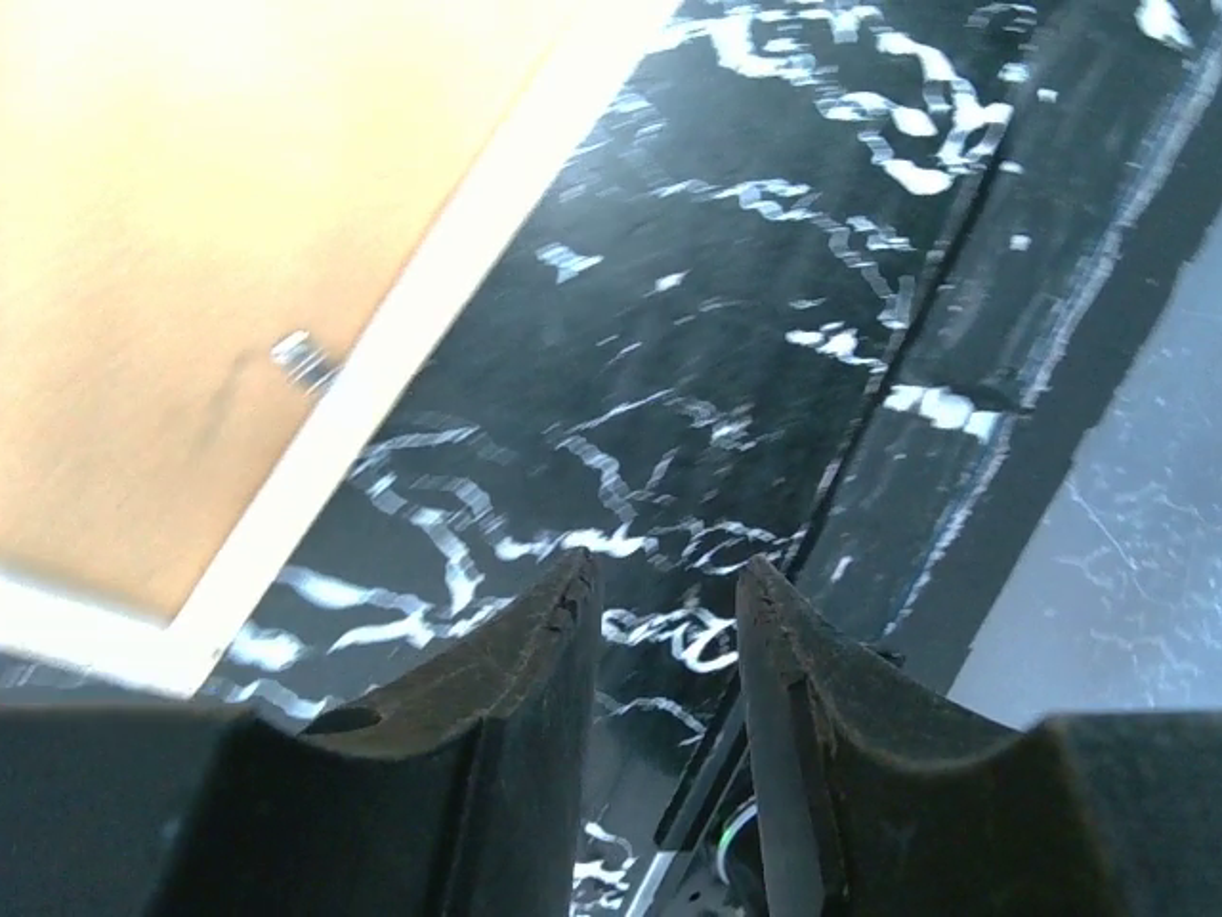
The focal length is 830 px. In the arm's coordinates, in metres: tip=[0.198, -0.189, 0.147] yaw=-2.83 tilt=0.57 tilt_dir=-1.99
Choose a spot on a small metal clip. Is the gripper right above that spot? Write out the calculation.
Small metal clip: at (296, 354)
Where the gripper would land: (504, 349)
Gap right in the picture ~ -0.058 m
Gap up in the picture ~ 0.009 m
Picture right, in the arm's axes = (cos(yaw), sin(yaw)) = (cos(-2.83), sin(-2.83)) = (-0.952, -0.307)
Picture up, in the arm's axes = (-sin(yaw), cos(yaw)) = (0.307, -0.952)
Move = gap right * picture right + gap up * picture up = -0.058 * (-0.952, -0.307) + 0.009 * (0.307, -0.952) = (0.058, 0.009) m
Target = tip + move = (0.198, -0.189) + (0.058, 0.009) = (0.256, -0.180) m
Distance to move = sqrt(0.058**2 + 0.009**2) = 0.059 m
Lined up (within 0.02 m)? 0.059 >= 0.02, so no
